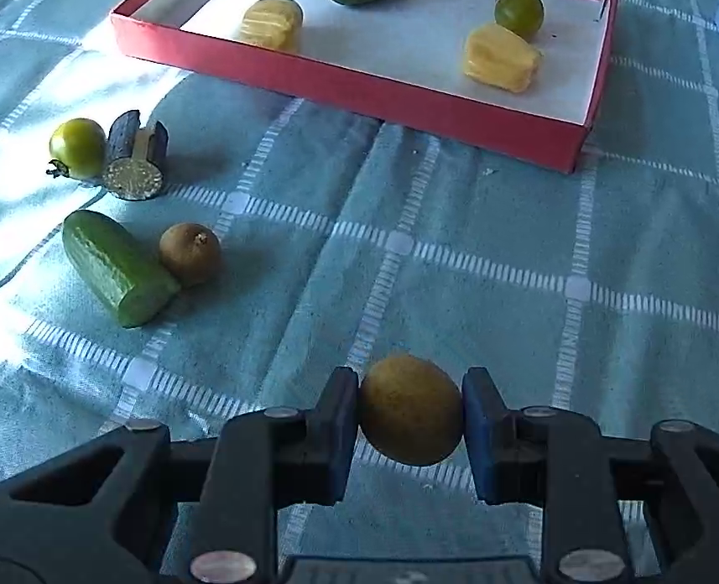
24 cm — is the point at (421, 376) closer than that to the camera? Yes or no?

Yes.

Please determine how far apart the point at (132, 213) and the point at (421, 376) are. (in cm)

Around 23.1 cm.

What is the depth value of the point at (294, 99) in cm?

Around 36.7 cm.

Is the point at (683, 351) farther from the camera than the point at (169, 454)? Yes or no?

Yes.

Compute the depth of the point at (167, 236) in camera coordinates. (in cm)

Around 28.2 cm.

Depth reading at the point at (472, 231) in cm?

Around 31.3 cm.

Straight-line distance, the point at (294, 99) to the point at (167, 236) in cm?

Around 13.4 cm.

